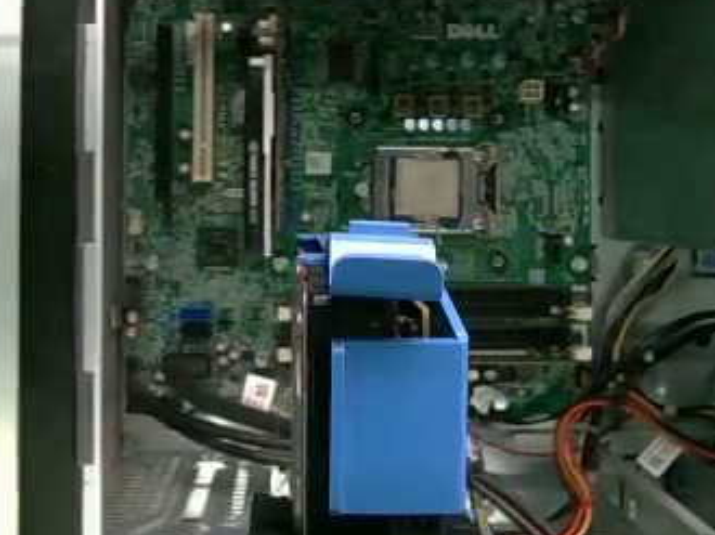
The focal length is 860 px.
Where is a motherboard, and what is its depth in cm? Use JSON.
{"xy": [302, 102], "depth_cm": 44.7}
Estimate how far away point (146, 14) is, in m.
0.445
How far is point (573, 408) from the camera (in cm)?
42.0
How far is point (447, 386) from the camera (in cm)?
12.2
